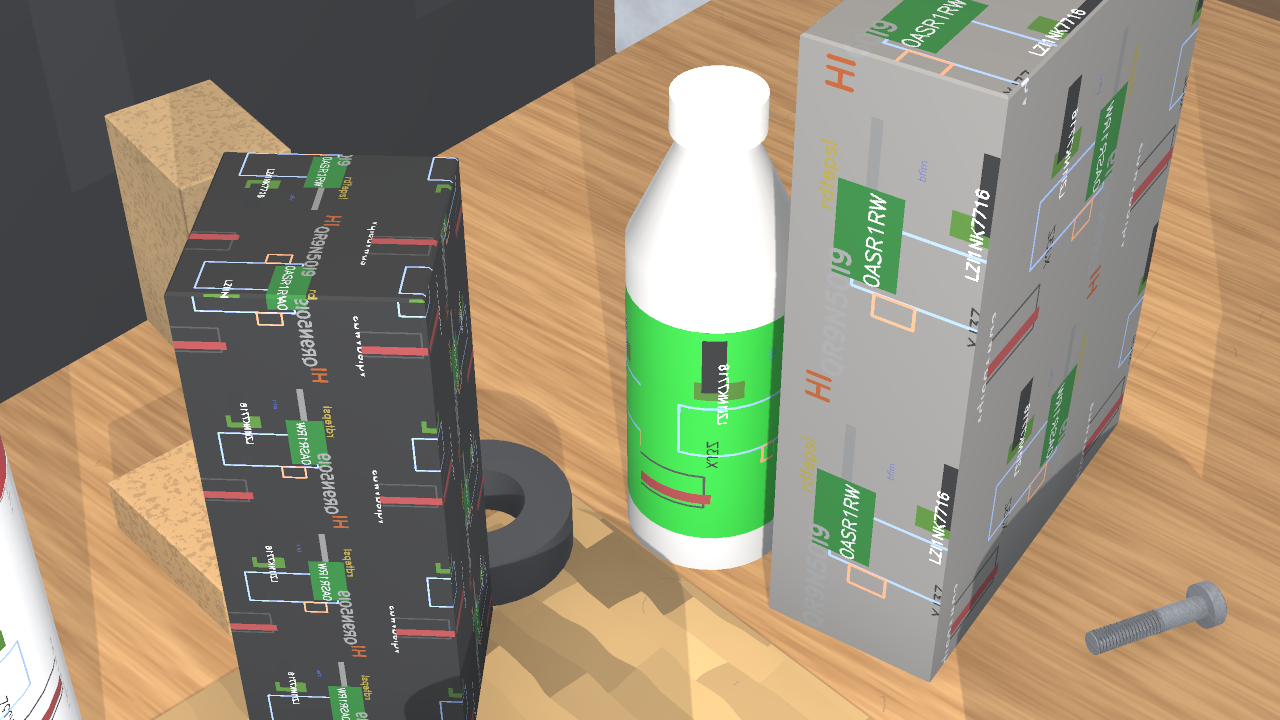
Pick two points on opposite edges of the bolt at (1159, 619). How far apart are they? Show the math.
Actual size ≈ 4.9 cm
Edges: (1086, 644), (1223, 598)
Size in pixels = √((1223 - 1086)² + (644 - 598)²) = 145 px
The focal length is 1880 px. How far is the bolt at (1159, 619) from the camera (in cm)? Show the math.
Distance from the camera = focal length · actual size / size in pixels = 1880 · 4.9 / 145 = 63.5 cm
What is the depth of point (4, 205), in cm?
98.4
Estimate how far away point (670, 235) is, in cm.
56.8
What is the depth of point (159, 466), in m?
0.650
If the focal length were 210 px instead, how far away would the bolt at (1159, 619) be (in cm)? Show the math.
Distance from the camera = focal length · actual size / size in pixels = 210 · 4.9 / 145 = 7.1 cm
